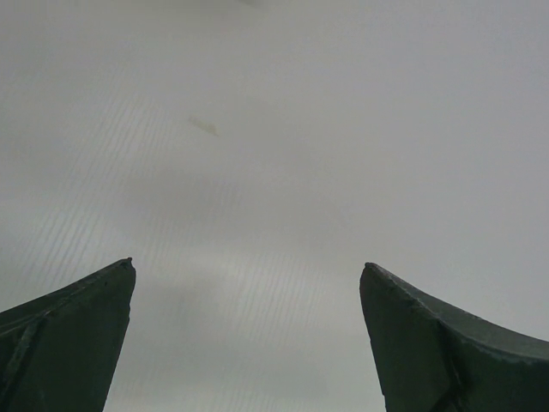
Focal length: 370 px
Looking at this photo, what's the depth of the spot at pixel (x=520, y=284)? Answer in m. 0.388
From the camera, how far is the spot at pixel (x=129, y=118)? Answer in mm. 279
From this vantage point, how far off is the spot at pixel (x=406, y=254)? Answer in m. 0.344
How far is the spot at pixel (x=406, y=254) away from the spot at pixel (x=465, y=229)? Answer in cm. 8.0
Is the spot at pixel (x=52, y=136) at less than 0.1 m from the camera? No
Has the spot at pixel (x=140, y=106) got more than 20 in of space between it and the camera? No
